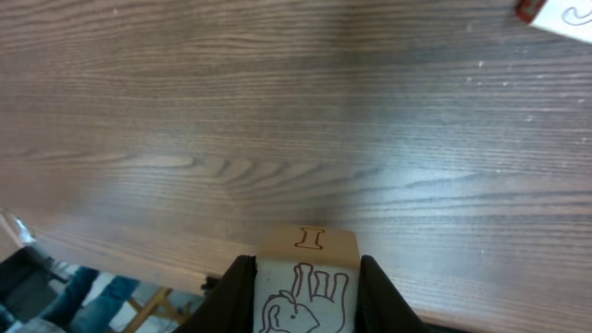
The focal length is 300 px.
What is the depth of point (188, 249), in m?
0.409
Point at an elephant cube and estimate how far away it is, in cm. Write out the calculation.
Pixel: (307, 254)
Endpoints: (255, 279), (357, 279)
Size in pixels = 357 - 255 = 102 px
True size: about 2.9 cm
Depth = focal length * true size / size in pixels = 300 * 2.9 / 102 = 8.5 cm
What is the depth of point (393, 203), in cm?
25.9
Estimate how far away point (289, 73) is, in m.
0.223
